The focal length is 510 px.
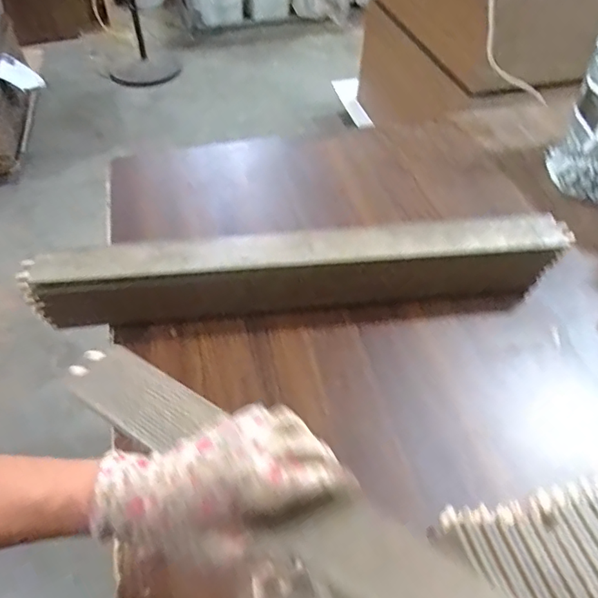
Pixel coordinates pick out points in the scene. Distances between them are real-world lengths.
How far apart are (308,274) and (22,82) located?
1879 mm

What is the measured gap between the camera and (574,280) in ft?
2.284

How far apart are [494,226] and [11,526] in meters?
0.577

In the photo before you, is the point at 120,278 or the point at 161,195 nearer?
the point at 120,278

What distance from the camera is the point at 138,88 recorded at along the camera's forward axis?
238.7cm

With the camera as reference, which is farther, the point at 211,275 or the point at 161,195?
the point at 161,195

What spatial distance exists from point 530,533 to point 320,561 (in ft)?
0.769

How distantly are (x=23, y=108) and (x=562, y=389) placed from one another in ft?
7.365

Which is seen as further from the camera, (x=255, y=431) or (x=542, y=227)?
(x=542, y=227)

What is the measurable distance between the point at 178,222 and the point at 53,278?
323 mm

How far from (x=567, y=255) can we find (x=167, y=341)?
560 millimetres

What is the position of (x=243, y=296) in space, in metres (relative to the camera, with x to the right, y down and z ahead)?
(-0.068, -0.003, 0.626)

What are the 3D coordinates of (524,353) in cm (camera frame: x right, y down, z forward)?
(28.1, 6.8, 63.1)

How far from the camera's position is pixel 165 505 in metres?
0.308

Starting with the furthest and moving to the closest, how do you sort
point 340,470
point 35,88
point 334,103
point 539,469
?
point 334,103 → point 35,88 → point 539,469 → point 340,470

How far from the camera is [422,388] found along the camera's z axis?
0.595 m

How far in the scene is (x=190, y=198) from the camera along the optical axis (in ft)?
2.845

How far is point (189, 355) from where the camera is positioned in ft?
2.018

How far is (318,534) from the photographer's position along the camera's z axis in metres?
0.326

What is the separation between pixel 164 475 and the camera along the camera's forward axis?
0.319 meters

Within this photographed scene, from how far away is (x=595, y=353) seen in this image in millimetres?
637

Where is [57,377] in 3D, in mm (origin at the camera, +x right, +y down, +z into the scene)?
(-706, 229, 1484)

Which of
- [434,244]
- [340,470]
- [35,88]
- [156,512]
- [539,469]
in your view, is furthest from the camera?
[35,88]
